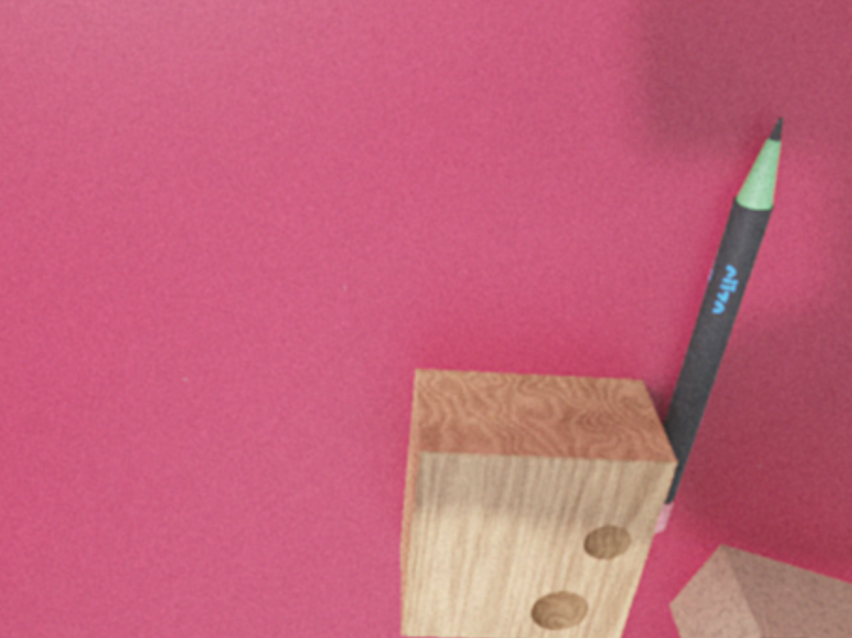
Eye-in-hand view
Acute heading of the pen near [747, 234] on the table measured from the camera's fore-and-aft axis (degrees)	8 deg
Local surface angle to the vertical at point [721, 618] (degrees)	0 deg
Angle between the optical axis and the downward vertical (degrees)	30 deg
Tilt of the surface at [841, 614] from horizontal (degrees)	90 deg
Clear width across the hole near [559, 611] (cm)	2cm
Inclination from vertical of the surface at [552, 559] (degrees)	90 deg
